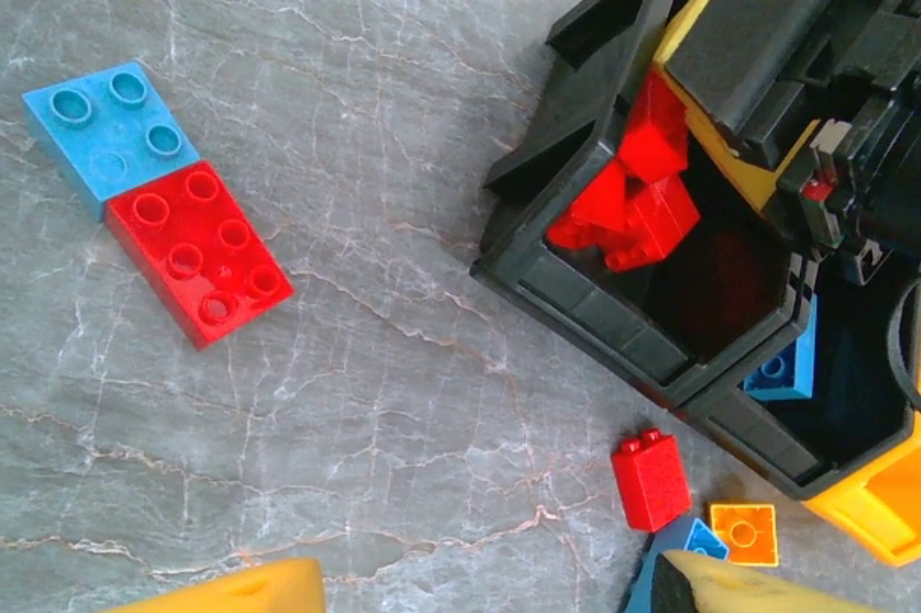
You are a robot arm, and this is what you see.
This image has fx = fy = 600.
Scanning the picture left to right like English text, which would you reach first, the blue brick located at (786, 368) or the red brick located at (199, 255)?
the red brick
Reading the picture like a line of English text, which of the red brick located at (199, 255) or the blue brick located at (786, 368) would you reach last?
the blue brick
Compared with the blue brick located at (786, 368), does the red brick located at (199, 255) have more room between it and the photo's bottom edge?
yes
